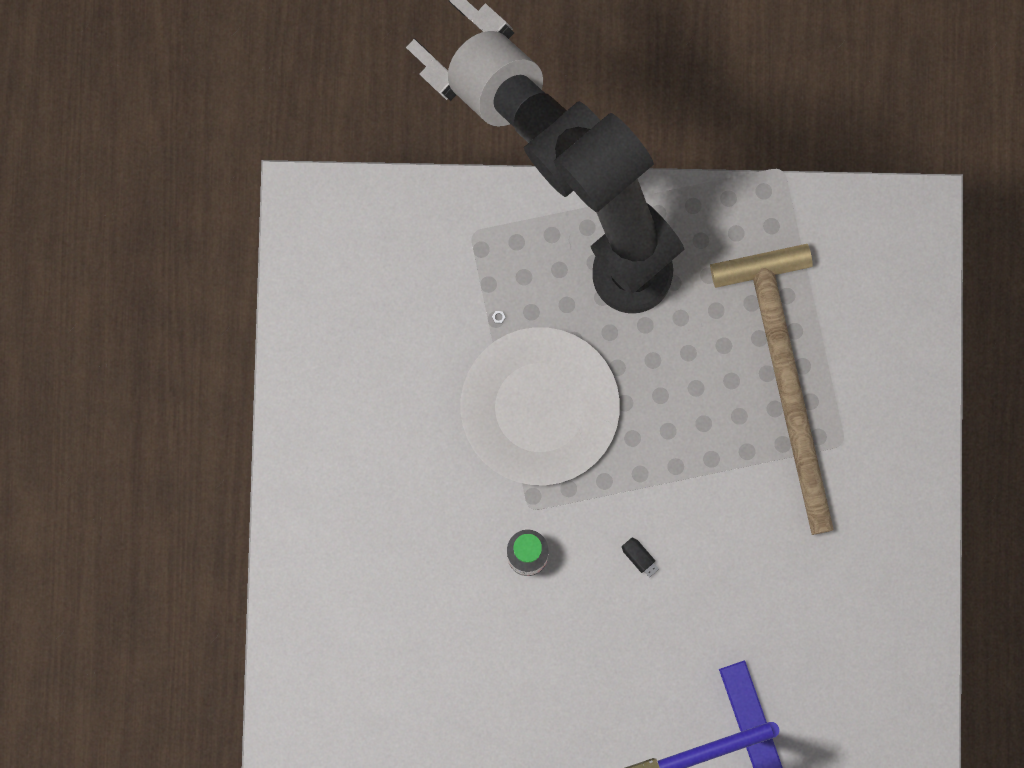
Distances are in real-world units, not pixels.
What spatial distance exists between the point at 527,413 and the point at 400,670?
31.5 cm

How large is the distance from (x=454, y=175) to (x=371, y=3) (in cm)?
88.6

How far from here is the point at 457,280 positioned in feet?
11.60

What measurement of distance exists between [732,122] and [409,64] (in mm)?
450

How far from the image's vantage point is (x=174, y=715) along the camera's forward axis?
4252 millimetres

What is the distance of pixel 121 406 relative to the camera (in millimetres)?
4306

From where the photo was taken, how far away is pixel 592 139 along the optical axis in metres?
3.13

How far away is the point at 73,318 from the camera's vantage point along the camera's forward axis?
4.32 meters

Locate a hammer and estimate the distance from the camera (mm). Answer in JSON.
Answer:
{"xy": [784, 364], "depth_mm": 3494}

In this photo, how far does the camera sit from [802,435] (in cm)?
348.3

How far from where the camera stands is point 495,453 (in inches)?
137.60

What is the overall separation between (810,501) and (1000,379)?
0.90m

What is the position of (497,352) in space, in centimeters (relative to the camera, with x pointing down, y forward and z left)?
(-3.5, 350.8, 1.6)

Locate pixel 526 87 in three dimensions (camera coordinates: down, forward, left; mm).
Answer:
(-308, 3300, -15)

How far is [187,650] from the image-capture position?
13.986ft

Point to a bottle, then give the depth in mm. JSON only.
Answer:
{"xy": [527, 552], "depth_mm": 3383}

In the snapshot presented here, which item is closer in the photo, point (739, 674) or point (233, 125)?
point (739, 674)

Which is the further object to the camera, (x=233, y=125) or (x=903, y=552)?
(x=233, y=125)

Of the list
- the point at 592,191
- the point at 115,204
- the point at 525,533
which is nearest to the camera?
the point at 592,191
